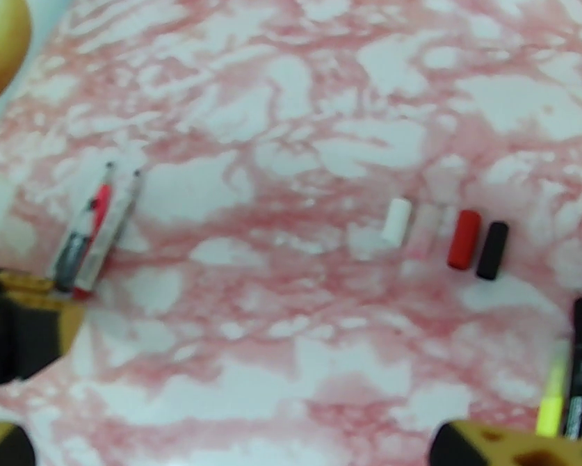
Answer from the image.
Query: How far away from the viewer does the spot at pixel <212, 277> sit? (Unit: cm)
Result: about 36.0 centimetres
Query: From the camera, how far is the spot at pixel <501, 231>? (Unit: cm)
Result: about 28.1 centimetres
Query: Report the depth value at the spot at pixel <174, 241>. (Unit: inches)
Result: about 15.2 inches
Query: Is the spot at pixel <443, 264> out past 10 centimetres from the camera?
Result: yes
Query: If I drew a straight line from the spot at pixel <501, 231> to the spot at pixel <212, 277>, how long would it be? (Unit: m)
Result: about 0.218 metres
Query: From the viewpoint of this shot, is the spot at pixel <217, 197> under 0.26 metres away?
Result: no
